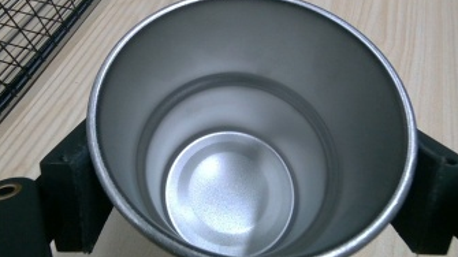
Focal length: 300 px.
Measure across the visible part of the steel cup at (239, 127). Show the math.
Actual span ≈ 6.8 cm
Edges: (88, 127), (413, 127)
Span in pixels = 413 - 88 = 325 px
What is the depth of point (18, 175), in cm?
14.9
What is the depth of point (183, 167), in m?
0.12
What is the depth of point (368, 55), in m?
0.07
